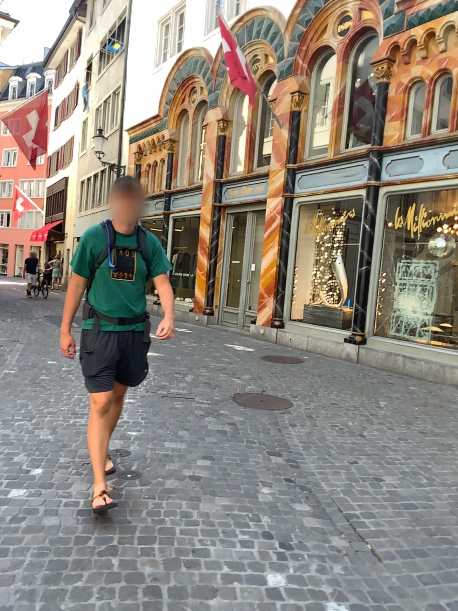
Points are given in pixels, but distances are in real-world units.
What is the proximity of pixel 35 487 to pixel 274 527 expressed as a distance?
1434mm

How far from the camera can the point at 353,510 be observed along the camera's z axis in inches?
124

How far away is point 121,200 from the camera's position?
2902 millimetres

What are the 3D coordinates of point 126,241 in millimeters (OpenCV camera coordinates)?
(-625, -378, 3066)

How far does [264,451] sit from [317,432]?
82 cm

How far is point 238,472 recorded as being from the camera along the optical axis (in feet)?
11.7

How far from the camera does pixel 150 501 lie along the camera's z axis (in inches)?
116

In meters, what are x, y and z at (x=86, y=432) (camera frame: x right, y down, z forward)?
(-1.05, 0.93, 3.69)

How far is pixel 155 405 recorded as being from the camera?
498 centimetres

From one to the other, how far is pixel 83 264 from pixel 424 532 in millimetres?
2526

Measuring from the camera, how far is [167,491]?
10.2ft

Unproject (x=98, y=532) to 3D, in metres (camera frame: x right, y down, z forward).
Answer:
(-0.67, 1.15, 2.57)

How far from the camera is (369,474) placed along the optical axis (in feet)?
12.3

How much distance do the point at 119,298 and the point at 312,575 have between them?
181 centimetres

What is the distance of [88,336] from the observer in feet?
9.91

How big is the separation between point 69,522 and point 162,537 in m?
0.50

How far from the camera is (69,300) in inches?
122
